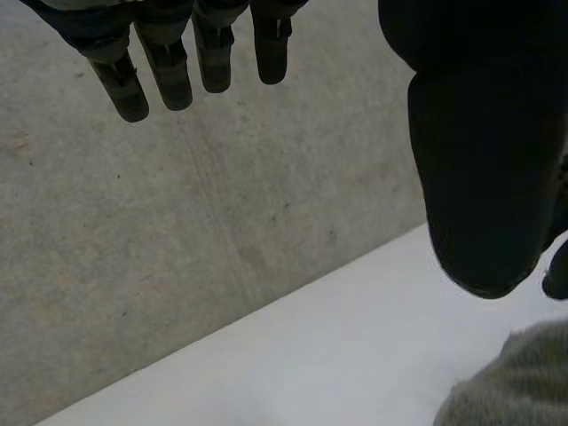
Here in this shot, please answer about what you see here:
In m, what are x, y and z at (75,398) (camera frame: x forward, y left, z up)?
(0.554, 0.335, -0.293)

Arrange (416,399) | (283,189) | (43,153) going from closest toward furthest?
(416,399), (43,153), (283,189)

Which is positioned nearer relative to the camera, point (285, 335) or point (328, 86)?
point (285, 335)

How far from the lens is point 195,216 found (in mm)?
632

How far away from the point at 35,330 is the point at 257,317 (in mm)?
353

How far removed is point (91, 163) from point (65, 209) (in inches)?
3.31

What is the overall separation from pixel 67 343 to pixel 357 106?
28.05 inches

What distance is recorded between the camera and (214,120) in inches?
25.34

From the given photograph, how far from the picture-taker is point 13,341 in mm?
522

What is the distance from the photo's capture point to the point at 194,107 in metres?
0.627

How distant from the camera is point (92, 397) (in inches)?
21.78

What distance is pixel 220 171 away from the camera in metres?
0.650

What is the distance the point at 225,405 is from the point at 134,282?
277mm

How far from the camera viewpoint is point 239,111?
663 millimetres

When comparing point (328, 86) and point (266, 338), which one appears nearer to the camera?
point (266, 338)

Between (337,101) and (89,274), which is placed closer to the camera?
(89,274)

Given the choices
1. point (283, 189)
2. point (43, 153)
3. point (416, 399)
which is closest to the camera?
point (416, 399)

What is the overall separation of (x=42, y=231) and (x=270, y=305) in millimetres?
405

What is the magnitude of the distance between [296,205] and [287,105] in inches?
8.03

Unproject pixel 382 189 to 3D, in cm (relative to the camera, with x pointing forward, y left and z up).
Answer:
(80.2, -22.4, 6.1)

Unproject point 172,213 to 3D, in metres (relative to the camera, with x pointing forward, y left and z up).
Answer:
(0.616, 0.198, 0.004)

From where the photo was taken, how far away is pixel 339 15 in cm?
75.1

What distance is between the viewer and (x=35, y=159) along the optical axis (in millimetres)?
530
